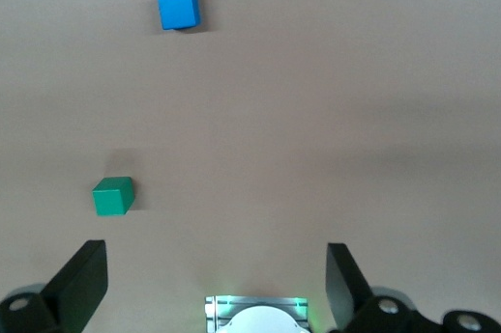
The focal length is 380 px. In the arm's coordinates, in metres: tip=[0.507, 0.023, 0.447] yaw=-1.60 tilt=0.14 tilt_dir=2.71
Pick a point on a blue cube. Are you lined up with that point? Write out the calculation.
Blue cube: at (179, 11)
Where the gripper would land: (251, 84)
Error right in the image ≈ -0.098 m
Error up in the image ≈ 0.114 m
Image right, in the arm's axes = (cos(yaw), sin(yaw)) = (cos(-1.60), sin(-1.60)) = (-0.029, -1.000)
Image up, in the arm's axes = (-sin(yaw), cos(yaw)) = (1.000, -0.029)
Move = error right * image right + error up * image up = -0.098 * (-0.029, -1.000) + 0.114 * (1.000, -0.029) = (0.117, 0.095) m
Target = tip + move = (0.507, 0.023) + (0.117, 0.095) = (0.624, 0.118) m
Distance to move = sqrt(0.117^2 + 0.095^2) = 0.151 m
Lined up (within 0.02 m)? 0.151 >= 0.02, so no
